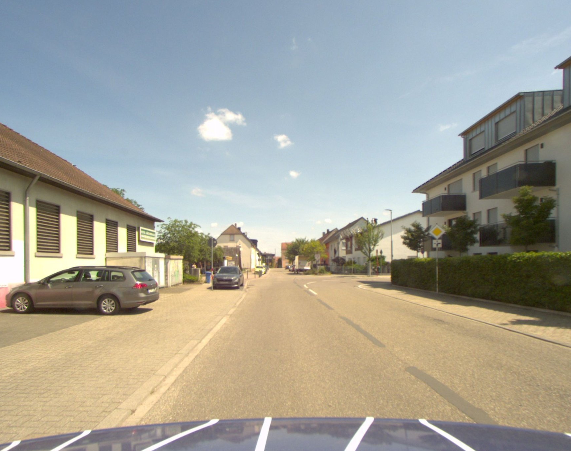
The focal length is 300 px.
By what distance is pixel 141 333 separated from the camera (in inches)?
274

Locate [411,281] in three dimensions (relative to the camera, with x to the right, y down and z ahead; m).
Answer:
(7.94, 3.65, 19.25)

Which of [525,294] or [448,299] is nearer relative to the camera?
[525,294]

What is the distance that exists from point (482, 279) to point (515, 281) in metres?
1.75

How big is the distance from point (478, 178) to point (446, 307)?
14.0m

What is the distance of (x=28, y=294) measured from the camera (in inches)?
326

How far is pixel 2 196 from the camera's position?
10.0 meters

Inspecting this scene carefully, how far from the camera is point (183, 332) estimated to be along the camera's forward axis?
23.2 feet

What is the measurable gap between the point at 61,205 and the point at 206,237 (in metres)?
27.8

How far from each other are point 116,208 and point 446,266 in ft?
58.7

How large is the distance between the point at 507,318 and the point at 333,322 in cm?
540

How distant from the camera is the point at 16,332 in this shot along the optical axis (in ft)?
21.8

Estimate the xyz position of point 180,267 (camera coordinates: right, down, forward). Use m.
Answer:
(-7.84, 3.20, 21.70)

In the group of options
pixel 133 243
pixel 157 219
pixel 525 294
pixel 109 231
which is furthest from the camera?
pixel 157 219

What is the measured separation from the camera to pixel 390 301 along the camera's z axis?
42.6ft

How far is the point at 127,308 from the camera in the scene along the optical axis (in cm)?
843

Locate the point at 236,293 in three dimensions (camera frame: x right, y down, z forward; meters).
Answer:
(-2.92, 4.01, 17.08)

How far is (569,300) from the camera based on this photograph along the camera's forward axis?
911 cm

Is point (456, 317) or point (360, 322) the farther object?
point (456, 317)

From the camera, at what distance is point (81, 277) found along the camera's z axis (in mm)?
8657

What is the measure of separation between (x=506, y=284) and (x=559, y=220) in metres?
6.56

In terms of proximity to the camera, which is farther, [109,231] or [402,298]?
[109,231]

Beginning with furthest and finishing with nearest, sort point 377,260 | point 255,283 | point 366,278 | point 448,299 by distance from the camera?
1. point 377,260
2. point 366,278
3. point 255,283
4. point 448,299
